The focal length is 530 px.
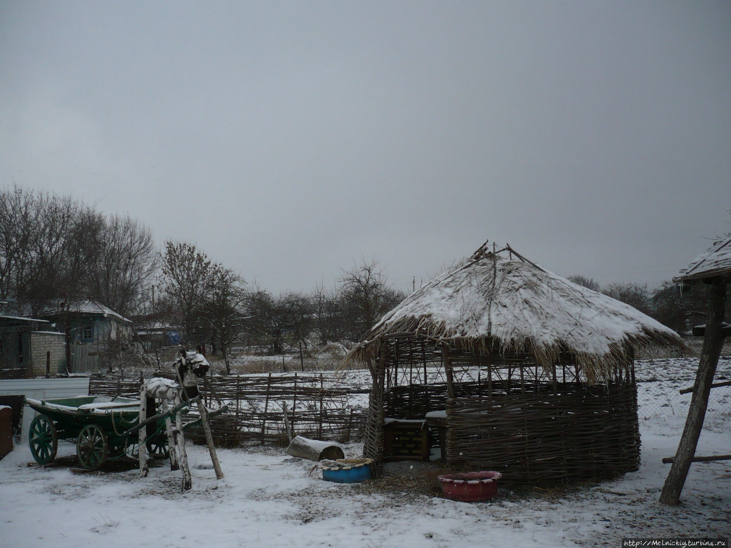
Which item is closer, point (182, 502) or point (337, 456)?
point (182, 502)

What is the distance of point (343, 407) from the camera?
38.3 feet

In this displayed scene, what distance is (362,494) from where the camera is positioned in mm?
7344

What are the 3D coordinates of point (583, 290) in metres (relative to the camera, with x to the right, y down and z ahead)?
(3.80, 0.29, 9.18)

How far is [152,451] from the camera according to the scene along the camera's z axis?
32.5 ft

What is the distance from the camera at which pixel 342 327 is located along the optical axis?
36.7 metres

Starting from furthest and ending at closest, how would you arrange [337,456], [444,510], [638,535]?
[337,456], [444,510], [638,535]

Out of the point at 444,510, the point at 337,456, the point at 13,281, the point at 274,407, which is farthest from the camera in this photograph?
the point at 13,281

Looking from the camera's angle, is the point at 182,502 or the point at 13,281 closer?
the point at 182,502

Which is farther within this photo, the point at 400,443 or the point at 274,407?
the point at 274,407

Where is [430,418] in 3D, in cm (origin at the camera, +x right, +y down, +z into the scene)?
(113, 252, 916)

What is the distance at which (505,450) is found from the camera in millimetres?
7574

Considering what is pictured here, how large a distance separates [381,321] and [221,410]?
3194 millimetres

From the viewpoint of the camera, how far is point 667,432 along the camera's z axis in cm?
1088

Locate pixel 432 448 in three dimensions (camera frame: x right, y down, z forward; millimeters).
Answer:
(1366, 3582, 10797)

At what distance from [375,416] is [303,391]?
248 cm

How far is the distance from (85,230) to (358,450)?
2646 centimetres

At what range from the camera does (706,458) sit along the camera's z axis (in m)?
5.91

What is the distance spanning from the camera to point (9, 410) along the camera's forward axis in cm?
1001

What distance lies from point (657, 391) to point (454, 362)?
30.0ft

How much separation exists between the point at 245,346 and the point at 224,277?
24.0ft

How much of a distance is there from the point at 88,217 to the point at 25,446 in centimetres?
2402

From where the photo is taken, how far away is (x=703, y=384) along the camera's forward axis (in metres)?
6.06
